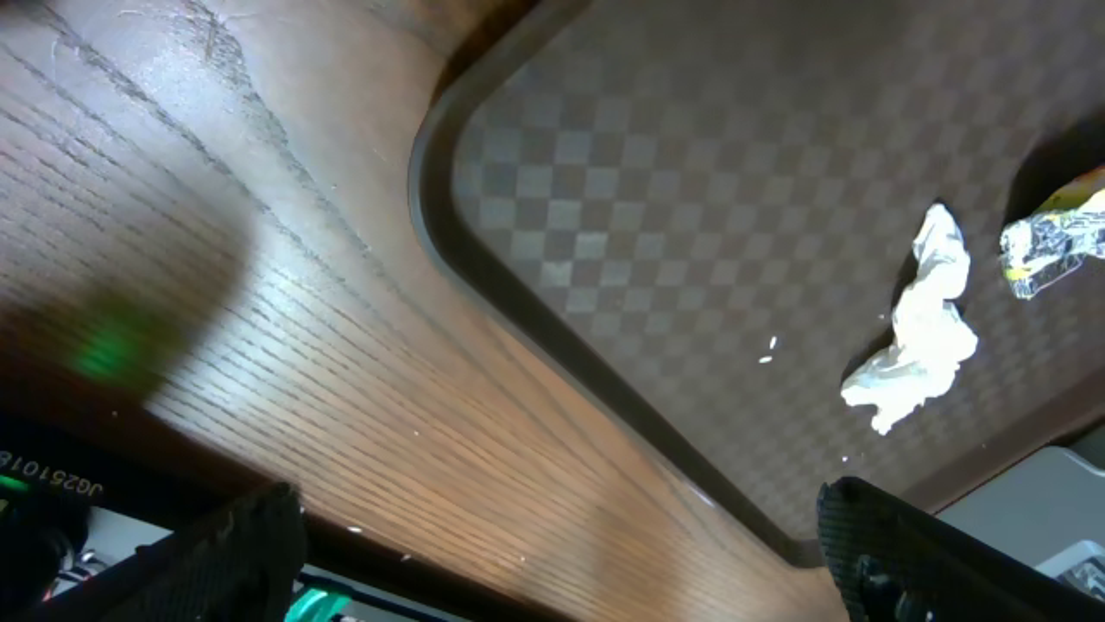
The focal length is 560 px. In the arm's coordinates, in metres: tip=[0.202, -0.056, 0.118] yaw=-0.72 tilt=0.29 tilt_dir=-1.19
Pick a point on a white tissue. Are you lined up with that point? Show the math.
White tissue: pixel (907, 374)
Where the gripper would land: (461, 213)
Gap right in the image ≈ 0.217 m
Gap up in the image ≈ -0.102 m
Image right, in the arm's axes = (cos(yaw), sin(yaw)) = (cos(-0.72), sin(-0.72)) = (0.752, -0.659)
Image up, in the arm's axes = (-sin(yaw), cos(yaw)) = (0.659, 0.752)
Move = gap right × image right + gap up × image up = 0.217 × (0.752, -0.659) + (-0.102) × (0.659, 0.752) = (0.096, -0.220) m
Goal = tip + move = (0.202, -0.056) + (0.096, -0.220) = (0.298, -0.276) m
Distance to move = √(0.096² + (-0.220)²) = 0.240 m
Lined up (within 0.02 m)? 0.240 ≥ 0.02, so no
